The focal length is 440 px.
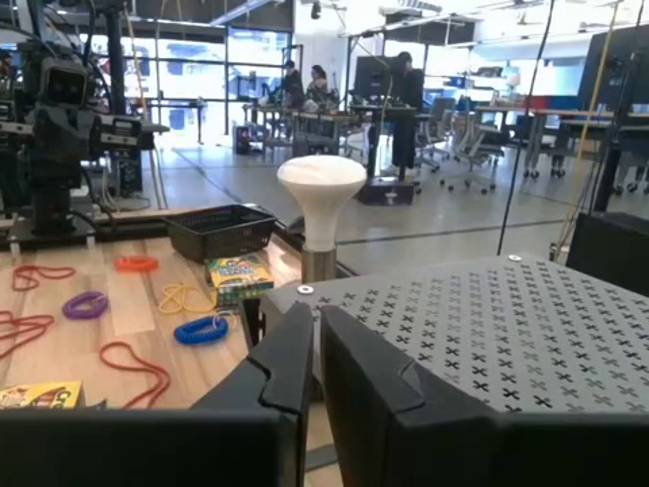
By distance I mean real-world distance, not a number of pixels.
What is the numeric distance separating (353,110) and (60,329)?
4476 mm

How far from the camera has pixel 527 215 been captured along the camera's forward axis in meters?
4.433

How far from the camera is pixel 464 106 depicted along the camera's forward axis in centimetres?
492.2

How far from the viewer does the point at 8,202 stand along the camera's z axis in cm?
100.6

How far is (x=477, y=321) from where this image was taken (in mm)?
234

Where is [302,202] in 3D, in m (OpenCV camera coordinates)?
(-0.025, -0.043, 0.459)

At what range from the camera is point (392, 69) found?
434.0 cm

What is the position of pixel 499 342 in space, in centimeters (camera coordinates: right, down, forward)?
(8.2, 4.7, 21.5)

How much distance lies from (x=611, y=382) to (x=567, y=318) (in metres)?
0.057

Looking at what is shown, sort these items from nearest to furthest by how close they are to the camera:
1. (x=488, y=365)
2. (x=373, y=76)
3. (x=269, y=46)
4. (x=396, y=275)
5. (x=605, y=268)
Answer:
1. (x=488, y=365)
2. (x=396, y=275)
3. (x=605, y=268)
4. (x=373, y=76)
5. (x=269, y=46)

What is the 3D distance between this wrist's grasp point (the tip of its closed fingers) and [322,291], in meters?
0.145

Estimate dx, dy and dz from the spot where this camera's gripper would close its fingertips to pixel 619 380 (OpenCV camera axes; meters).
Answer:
(0.123, 0.038, 0.084)

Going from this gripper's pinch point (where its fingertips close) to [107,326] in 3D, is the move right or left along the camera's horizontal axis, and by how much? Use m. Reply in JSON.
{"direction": "left", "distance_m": 0.232}

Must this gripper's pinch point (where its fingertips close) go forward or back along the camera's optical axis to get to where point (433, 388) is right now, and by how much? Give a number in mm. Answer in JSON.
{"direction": "back", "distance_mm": 43}

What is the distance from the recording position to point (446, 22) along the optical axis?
474.0cm

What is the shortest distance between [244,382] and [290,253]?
639 millimetres

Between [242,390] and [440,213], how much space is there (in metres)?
4.424

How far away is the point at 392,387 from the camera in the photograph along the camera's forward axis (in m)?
0.066

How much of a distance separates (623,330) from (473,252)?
10.748 feet

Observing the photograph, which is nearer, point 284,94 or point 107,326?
point 107,326

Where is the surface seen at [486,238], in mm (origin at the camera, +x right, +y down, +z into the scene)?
(1299, -38, 3697)

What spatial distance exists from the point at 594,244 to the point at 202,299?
2.263m

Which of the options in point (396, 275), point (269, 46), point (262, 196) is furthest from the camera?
point (269, 46)

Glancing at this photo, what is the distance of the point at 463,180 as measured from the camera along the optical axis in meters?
5.347

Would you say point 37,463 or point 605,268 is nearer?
point 37,463

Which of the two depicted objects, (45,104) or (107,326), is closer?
(107,326)

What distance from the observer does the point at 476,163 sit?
5142 mm
